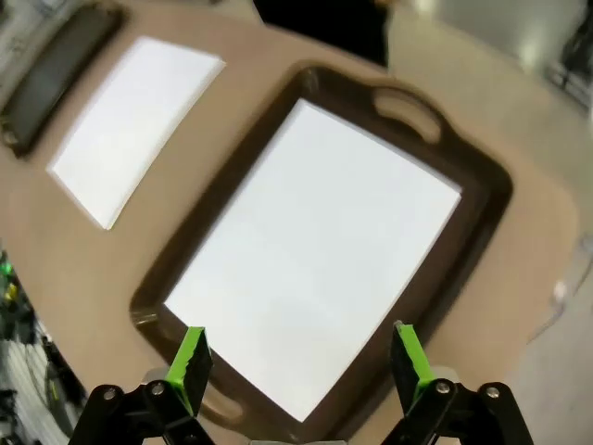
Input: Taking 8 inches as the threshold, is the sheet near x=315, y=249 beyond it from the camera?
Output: yes
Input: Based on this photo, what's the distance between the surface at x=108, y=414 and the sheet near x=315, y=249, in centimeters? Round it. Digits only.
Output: 29
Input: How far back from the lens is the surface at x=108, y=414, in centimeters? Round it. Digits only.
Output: 8
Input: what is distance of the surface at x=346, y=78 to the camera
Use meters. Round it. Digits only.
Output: 0.36
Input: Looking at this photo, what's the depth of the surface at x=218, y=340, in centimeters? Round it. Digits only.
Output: 35
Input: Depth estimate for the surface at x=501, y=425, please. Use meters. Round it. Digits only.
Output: 0.07
